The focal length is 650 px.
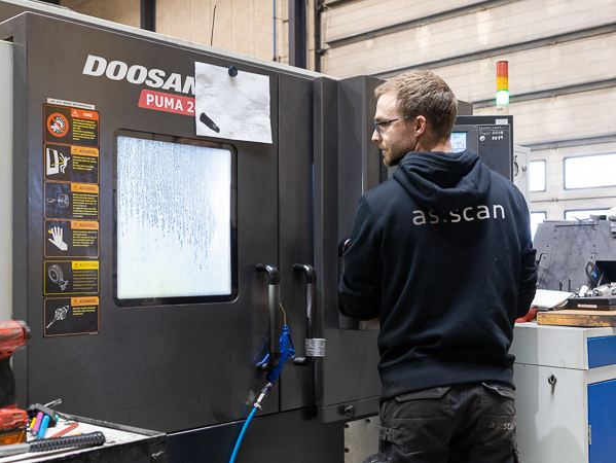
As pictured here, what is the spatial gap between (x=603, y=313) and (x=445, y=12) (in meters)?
3.76

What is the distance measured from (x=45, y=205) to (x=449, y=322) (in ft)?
2.98

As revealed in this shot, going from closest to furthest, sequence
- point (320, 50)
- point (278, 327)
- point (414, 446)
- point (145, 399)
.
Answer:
point (414, 446) < point (145, 399) < point (278, 327) < point (320, 50)

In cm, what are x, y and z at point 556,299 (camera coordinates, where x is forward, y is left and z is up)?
(215, -82, -23)

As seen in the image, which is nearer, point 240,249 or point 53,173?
point 53,173

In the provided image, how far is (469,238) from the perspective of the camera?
55.7 inches

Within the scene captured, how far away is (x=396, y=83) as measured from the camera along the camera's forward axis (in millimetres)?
1513

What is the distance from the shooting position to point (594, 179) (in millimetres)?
4564

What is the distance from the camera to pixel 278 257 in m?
1.90

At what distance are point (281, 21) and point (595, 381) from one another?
188 inches

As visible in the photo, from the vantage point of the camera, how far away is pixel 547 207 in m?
4.83

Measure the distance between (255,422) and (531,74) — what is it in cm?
387

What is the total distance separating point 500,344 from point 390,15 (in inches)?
180

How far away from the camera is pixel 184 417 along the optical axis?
1681 mm

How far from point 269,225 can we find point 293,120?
0.33 meters

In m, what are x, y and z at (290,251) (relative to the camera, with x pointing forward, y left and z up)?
(1.93, 0.05, -0.06)

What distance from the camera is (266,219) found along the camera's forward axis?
187 centimetres

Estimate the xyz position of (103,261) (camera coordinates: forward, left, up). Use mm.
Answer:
(1527, 478, -71)

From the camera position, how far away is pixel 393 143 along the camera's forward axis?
1.53m

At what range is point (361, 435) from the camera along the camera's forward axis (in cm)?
216

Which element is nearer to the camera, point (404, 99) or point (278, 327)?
point (404, 99)

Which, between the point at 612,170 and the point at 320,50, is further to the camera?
the point at 320,50

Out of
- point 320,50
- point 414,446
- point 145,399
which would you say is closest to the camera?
point 414,446
